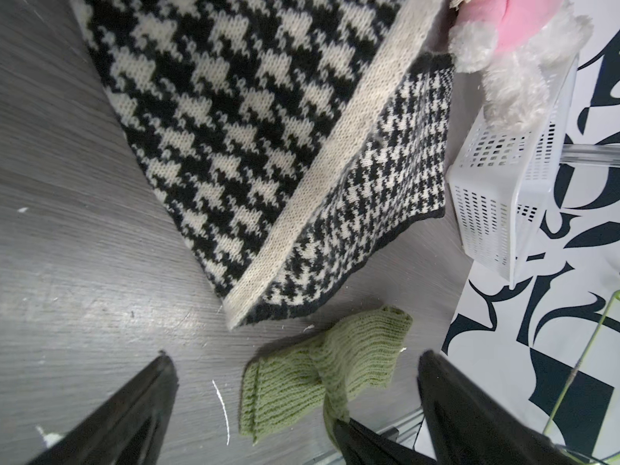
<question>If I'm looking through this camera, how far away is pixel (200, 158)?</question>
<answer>The depth is 13.3 centimeters.</answer>
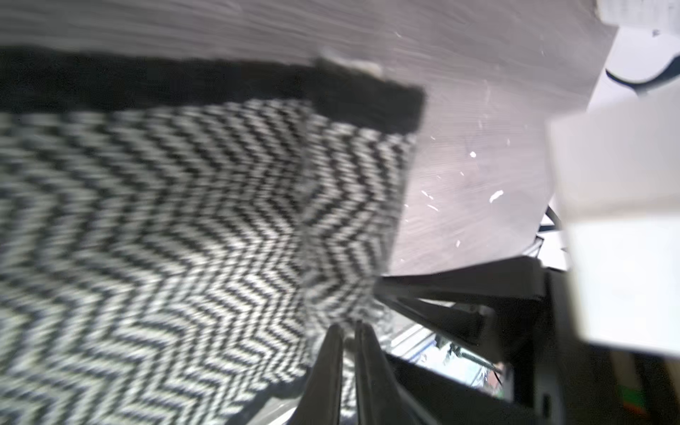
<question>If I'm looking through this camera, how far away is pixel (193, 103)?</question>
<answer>The depth is 9.4 centimeters.</answer>
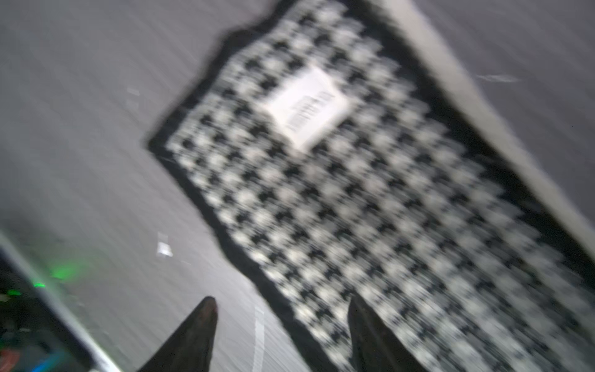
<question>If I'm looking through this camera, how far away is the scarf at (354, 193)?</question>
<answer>The depth is 16.2 centimeters.</answer>
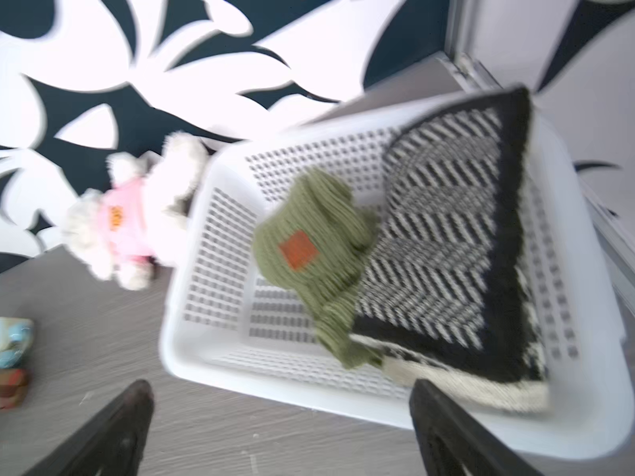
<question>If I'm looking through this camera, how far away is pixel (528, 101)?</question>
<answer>The depth is 23.1 centimeters.</answer>
